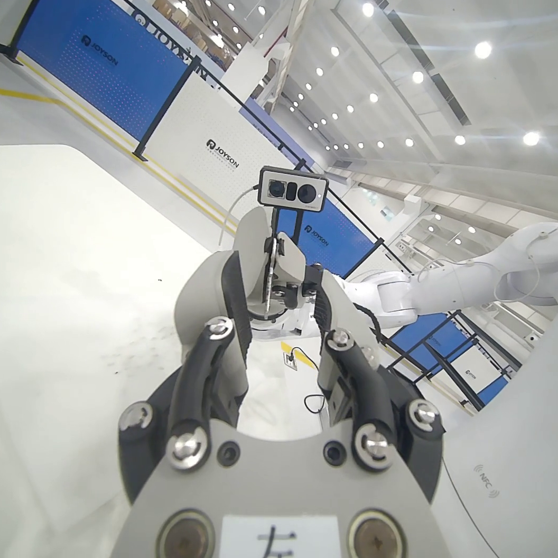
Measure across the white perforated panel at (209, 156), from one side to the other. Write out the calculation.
Real span: about 91.7 cm
Edge pixels: (186, 184), (244, 118)
Span in the image = sqrt((244 - 186)^2 + (184 - 118)^2) = 88 px
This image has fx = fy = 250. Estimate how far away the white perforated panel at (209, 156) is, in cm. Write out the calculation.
Distance from the camera = focal length * real span / span in the image = 250 * 91.7 / 88 = 260.5 cm
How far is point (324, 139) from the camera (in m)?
6.021
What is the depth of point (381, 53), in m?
3.629
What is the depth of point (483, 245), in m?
4.481
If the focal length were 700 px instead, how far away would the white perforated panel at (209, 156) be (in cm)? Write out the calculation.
Distance from the camera = focal length * real span / span in the image = 700 * 91.7 / 88 = 729.4 cm
